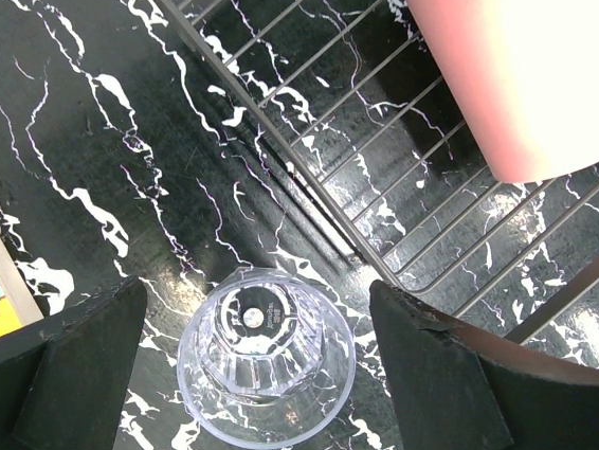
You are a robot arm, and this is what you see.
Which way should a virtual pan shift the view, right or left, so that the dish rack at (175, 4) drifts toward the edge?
right
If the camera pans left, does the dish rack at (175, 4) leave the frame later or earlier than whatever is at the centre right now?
later
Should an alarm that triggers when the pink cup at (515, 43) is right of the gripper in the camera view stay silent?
no
